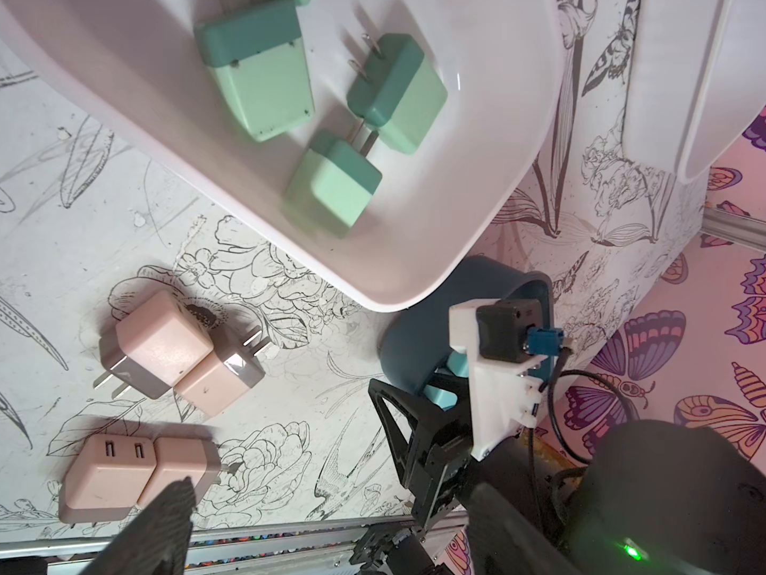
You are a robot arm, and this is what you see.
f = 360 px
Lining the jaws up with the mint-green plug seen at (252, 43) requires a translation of 1 inch left and 4 inches up.
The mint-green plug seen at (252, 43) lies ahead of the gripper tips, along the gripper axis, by 5 inches.
